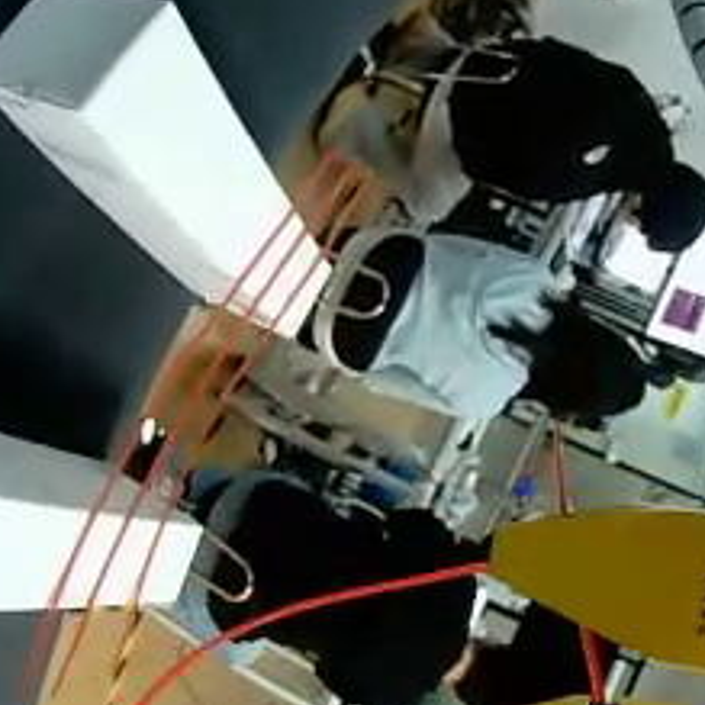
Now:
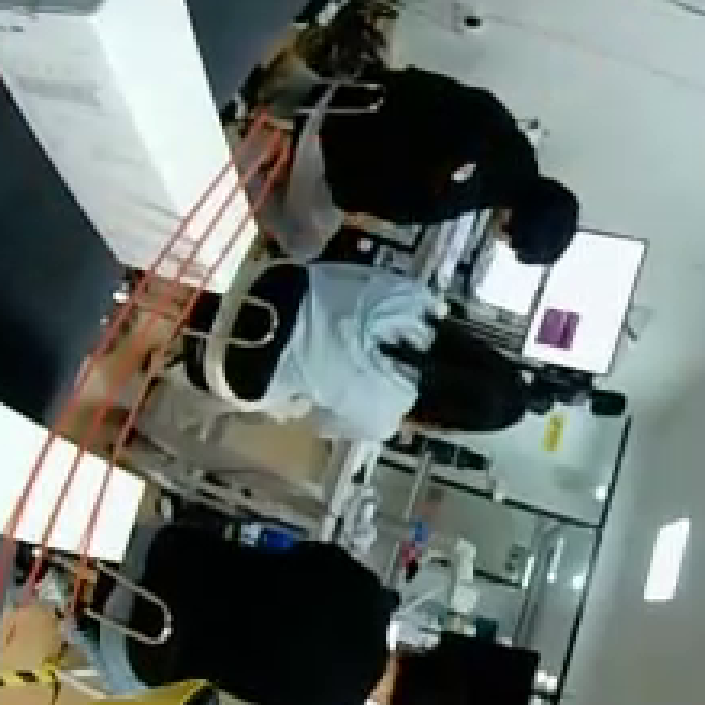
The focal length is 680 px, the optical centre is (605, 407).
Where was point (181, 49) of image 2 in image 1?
[209, 113]
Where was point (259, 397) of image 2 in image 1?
[364, 368]
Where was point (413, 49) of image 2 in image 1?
[556, 12]
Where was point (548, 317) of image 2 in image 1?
[676, 297]
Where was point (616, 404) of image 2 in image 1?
out of view
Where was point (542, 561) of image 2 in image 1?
hidden
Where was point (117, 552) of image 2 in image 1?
[170, 591]
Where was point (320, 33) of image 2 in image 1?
out of view
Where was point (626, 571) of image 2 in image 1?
out of view
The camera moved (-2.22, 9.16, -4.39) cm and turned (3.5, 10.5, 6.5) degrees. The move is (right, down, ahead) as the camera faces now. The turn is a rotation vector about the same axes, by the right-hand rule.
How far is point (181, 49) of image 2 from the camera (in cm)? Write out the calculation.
Same point in image 1: (209, 113)
Lens distortion: too large to triangulate
Depth by eye ≈ 27.3 cm
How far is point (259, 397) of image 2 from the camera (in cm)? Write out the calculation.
Same point in image 1: (364, 368)
Lens distortion: too large to triangulate
Depth by eye ≈ 129.6 cm
